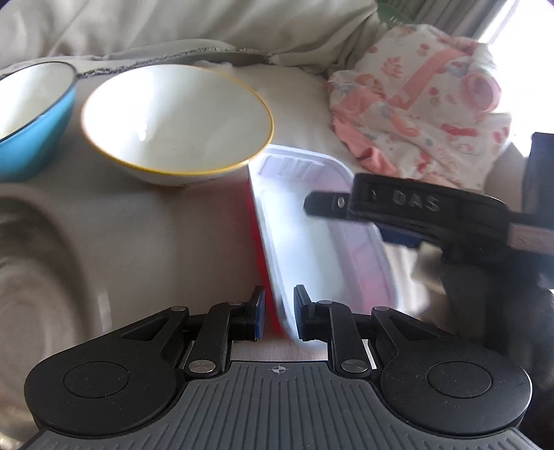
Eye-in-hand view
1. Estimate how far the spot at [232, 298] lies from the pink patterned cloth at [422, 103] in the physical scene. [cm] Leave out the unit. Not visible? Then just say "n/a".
46.3
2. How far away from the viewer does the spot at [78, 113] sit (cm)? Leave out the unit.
20.7
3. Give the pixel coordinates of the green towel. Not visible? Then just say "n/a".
n/a
